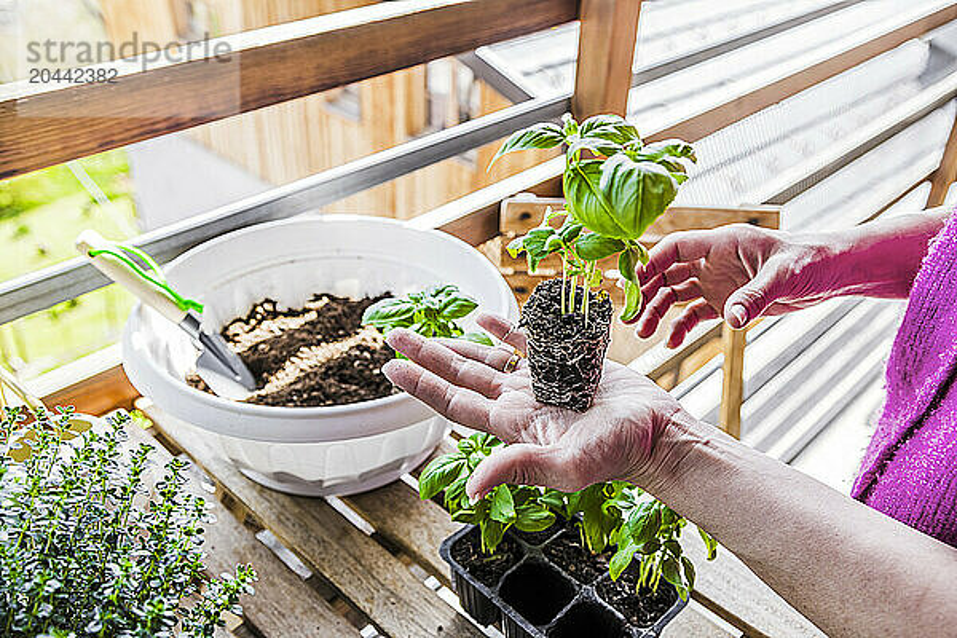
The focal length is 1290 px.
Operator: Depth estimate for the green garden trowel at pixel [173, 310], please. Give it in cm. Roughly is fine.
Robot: 105 centimetres
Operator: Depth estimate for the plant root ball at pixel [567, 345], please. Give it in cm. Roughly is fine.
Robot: 83 centimetres
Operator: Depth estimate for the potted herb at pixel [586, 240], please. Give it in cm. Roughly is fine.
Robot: 79 centimetres
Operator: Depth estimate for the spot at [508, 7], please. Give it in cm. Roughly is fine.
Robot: 130 centimetres
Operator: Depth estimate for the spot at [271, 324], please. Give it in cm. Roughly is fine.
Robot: 119 centimetres
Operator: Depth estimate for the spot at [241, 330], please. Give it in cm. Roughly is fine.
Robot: 118 centimetres
